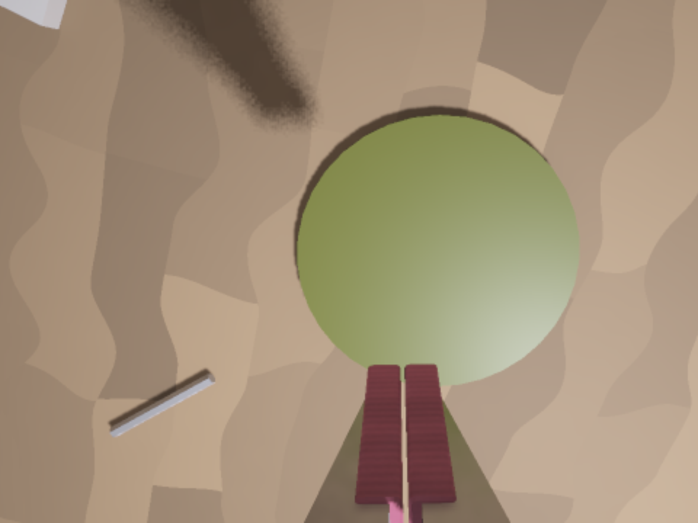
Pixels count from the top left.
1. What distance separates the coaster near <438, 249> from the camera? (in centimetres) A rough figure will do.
19 cm.
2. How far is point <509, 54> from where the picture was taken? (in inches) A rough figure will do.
It's roughly 7 in from the lens.
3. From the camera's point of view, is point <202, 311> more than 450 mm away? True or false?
false
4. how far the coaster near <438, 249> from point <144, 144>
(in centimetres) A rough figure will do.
Around 11 cm, point to point.
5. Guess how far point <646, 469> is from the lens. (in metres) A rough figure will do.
Somewhere near 0.21 m.
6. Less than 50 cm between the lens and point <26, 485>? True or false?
true
